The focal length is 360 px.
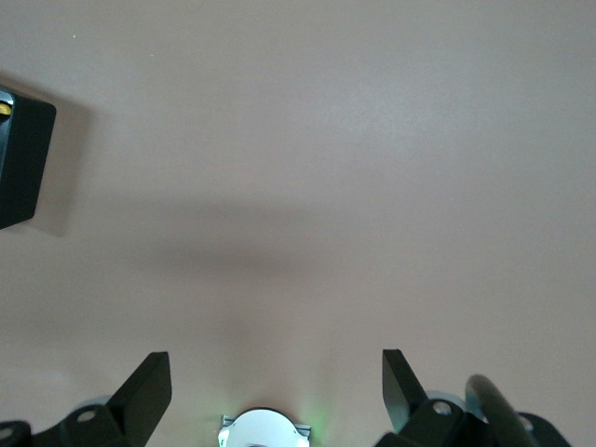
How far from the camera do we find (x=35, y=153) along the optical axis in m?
0.628

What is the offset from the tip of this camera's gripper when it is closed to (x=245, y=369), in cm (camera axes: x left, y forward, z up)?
(10.1, 56.7, -23.4)

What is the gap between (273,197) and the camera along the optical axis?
65.7 centimetres

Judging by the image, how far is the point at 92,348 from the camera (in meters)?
0.745

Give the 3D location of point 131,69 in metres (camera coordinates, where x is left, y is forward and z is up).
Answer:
(0.296, 0.628, 0.273)

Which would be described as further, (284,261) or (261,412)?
(261,412)

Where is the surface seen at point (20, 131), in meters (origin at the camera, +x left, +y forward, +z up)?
(0.451, 0.574, 0.150)

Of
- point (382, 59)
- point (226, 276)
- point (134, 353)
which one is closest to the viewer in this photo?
point (382, 59)

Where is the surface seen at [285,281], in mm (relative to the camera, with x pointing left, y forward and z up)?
(28, 687, -108)

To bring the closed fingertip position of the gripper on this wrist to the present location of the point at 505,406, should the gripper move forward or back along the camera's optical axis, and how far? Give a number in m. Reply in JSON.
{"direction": "back", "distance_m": 0.039}

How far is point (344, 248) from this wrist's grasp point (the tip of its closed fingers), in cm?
51.1

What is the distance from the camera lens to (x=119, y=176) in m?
0.667

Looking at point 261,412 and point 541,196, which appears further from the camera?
point 261,412

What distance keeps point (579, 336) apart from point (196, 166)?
0.779 m

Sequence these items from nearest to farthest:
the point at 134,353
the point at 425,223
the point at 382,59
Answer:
1. the point at 382,59
2. the point at 425,223
3. the point at 134,353

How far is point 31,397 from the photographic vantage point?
778 millimetres

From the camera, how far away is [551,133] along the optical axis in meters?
0.603

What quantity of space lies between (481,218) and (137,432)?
64.7 cm

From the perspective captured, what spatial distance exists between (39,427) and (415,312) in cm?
85.3

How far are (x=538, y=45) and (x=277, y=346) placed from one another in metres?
0.699

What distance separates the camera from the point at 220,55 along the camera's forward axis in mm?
614

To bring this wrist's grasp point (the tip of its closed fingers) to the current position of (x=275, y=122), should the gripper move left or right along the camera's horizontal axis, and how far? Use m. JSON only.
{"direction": "left", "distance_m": 0.033}

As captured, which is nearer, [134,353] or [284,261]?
[284,261]

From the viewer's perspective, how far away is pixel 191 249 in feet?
2.253

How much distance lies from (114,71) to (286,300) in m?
0.518

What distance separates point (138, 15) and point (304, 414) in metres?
0.816

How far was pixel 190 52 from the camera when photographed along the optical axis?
2.020ft
